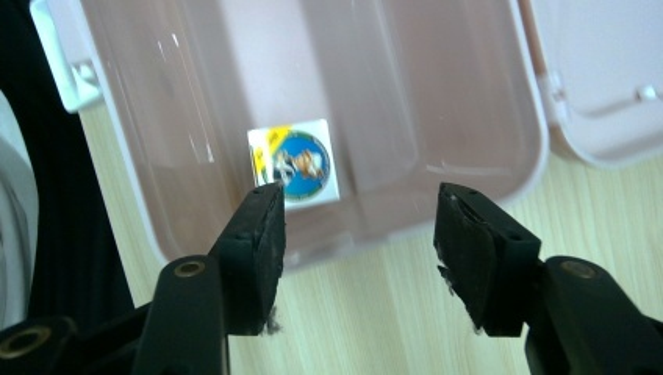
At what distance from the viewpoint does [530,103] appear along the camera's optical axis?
134mm

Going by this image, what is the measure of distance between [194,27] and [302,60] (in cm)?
7.9

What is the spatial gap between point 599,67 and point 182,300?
0.860 ft

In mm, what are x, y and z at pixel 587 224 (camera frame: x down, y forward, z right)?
(30, 274, 208)

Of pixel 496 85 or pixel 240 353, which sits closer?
pixel 496 85

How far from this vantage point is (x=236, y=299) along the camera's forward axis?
73 millimetres

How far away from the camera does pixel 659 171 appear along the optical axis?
0.277 metres

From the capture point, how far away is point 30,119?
0.270 meters

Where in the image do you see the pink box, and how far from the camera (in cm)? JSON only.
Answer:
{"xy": [501, 167], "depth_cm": 15.5}

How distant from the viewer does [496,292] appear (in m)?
0.072

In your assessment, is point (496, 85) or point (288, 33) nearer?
point (496, 85)

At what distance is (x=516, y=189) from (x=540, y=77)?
0.046m

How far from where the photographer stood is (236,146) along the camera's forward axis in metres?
0.246

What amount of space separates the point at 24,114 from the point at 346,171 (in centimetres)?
25.9

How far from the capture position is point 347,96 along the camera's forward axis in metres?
0.250

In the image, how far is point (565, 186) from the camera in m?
0.270

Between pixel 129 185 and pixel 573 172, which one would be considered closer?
pixel 129 185

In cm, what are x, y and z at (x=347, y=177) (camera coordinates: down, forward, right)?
(-0.7, 25.4, 1.3)
